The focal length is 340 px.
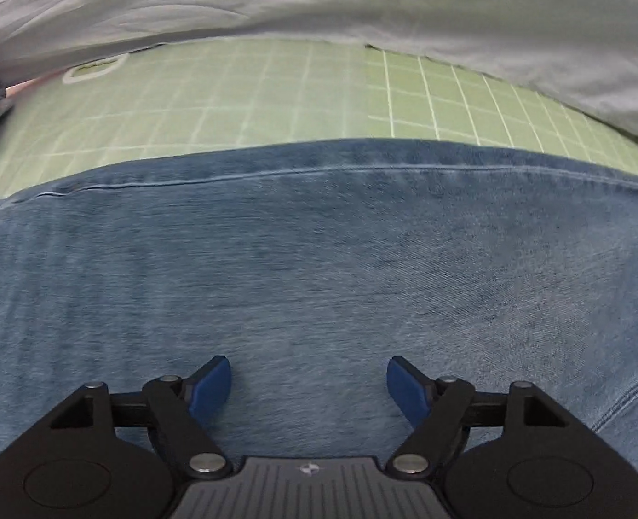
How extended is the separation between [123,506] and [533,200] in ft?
0.858

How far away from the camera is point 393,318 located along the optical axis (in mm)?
168

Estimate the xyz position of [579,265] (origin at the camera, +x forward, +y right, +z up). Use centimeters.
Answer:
(18.4, 17.6, -0.1)

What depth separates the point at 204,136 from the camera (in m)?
0.235

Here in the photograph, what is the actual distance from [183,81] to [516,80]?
34.1cm

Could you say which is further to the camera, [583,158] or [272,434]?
[583,158]

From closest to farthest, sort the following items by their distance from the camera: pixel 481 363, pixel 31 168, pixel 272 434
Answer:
pixel 272 434 < pixel 481 363 < pixel 31 168

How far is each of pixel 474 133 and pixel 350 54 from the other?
14.2 cm

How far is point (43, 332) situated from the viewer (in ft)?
0.475

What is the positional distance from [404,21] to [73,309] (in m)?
0.369

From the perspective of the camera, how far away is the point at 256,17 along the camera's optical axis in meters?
0.288

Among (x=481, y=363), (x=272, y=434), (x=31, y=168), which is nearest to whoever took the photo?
(x=272, y=434)

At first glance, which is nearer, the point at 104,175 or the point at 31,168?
the point at 104,175

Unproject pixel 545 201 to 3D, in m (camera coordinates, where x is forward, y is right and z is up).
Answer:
(0.208, 0.164, 0.045)

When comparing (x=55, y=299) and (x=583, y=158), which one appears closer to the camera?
(x=55, y=299)

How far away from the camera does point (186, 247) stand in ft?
0.580

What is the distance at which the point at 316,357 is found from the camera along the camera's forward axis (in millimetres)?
157

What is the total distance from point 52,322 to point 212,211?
0.115 m

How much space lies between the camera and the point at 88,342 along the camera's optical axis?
0.148 metres

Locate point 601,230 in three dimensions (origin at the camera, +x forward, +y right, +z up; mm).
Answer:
(201, 220, 26)

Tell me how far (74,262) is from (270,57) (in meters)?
0.248

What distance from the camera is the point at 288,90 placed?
261mm

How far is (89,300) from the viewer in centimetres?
15.8
